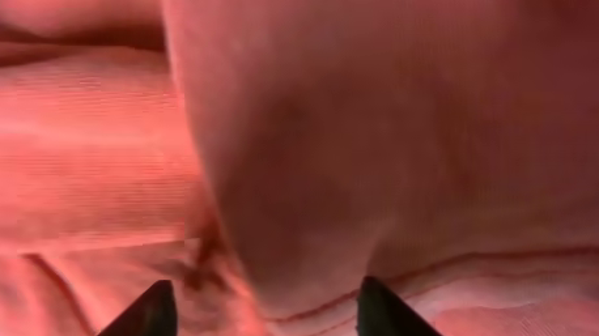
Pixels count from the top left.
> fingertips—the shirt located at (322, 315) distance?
My estimate: 1.0 inches.
